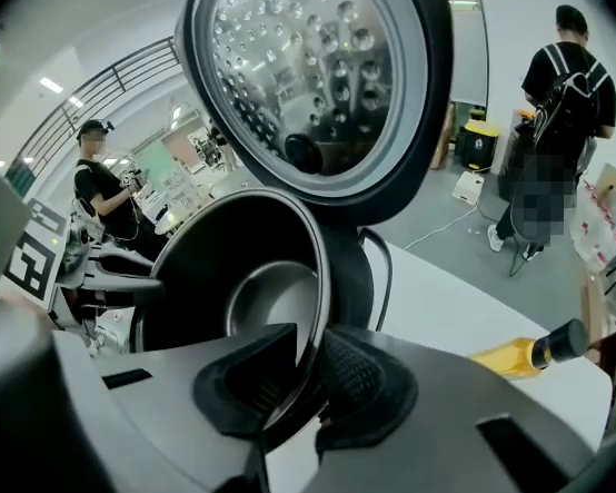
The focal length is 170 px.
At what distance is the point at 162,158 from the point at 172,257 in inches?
47.38

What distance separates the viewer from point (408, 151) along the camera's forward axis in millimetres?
77

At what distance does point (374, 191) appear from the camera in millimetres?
117

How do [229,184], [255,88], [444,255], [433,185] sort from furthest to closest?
[229,184] → [433,185] → [444,255] → [255,88]

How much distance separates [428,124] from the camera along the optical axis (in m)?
0.059

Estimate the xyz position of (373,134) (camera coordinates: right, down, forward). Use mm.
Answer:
(43, -73, 93)

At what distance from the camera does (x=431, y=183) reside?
1497 mm

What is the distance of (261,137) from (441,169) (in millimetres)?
2296

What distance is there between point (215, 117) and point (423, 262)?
451 mm

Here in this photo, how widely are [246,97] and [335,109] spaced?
10.7 centimetres

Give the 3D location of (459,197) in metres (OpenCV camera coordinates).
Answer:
(1.466, -0.458, 1.250)

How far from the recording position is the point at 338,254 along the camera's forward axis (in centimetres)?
17.4

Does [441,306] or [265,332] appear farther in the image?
[441,306]

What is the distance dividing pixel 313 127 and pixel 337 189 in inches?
2.37

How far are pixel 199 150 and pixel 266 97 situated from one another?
284.06 inches

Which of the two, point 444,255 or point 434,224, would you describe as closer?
point 444,255

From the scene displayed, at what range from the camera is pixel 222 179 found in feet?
12.029

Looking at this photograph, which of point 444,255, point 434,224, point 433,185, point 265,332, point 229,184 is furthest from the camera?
point 229,184

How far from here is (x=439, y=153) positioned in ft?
4.802

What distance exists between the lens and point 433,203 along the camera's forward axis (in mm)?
1339

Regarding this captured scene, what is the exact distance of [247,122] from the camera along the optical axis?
0.167 m

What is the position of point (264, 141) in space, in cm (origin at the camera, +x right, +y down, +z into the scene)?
(-5.4, -12.7, 18.0)

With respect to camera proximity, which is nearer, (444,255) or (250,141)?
(250,141)
